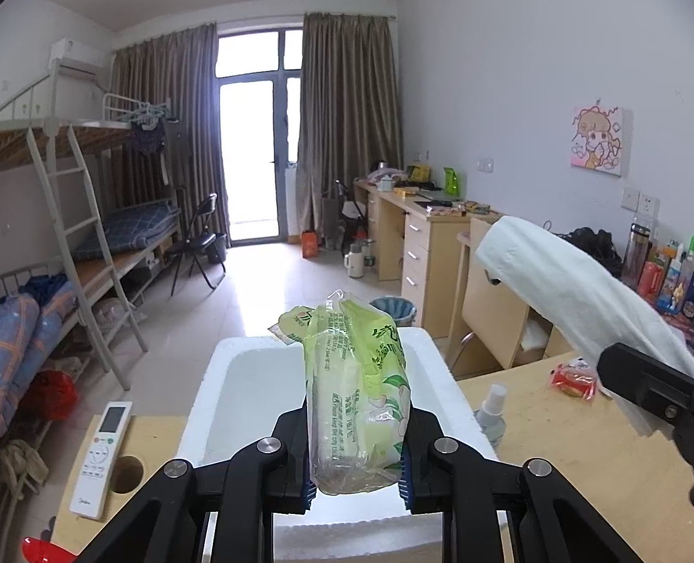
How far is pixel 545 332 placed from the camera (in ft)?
2.61

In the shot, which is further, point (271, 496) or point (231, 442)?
point (231, 442)

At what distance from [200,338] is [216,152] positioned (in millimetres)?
2162

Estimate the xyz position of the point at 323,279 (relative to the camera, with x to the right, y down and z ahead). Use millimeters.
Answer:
(-196, -15, 2570)

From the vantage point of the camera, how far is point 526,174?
139.3cm

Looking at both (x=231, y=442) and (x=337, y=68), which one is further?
(x=337, y=68)

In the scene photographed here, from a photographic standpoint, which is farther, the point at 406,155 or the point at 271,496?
the point at 406,155

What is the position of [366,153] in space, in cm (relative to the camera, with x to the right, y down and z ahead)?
(19.8, -137.8, 315.6)

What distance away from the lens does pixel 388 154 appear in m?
3.18

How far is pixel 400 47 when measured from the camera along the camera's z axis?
2.72m

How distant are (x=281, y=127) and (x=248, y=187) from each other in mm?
762

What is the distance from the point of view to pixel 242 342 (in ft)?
0.77

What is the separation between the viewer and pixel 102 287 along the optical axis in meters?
1.41

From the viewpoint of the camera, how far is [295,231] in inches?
137.82

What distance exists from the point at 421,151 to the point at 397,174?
1.473 ft

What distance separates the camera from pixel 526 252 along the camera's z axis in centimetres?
11.1

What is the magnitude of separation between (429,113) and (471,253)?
1.99 meters
